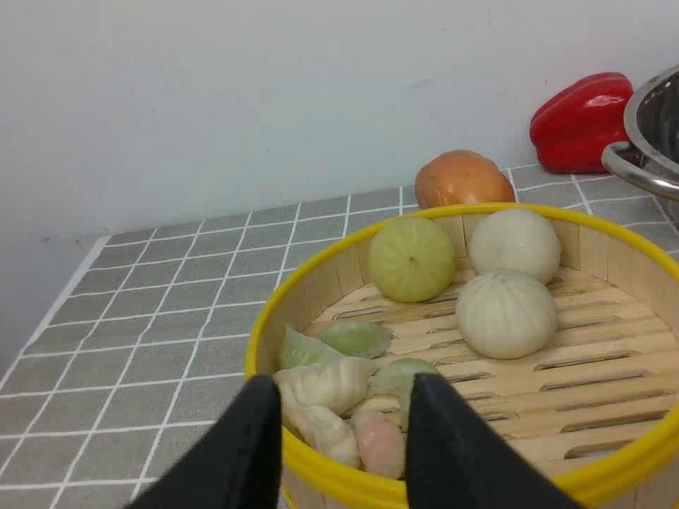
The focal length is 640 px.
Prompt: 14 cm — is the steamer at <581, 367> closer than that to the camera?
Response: no

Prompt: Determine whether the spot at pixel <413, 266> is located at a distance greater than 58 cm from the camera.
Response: no

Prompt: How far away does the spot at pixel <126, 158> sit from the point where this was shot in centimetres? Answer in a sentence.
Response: I'd say 61.6 cm.

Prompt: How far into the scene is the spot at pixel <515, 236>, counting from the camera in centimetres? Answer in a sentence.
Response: The camera is 35.0 cm from the spot at pixel <515, 236>.

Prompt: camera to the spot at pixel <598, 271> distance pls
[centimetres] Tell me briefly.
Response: About 36.5 cm.

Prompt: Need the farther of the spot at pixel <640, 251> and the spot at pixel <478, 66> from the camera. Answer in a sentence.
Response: That's the spot at pixel <478, 66>.

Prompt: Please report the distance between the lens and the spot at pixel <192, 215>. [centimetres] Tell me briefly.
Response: Roughly 64.8 cm.

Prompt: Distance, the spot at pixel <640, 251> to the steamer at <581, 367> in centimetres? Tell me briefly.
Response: Estimated: 6.9 cm.

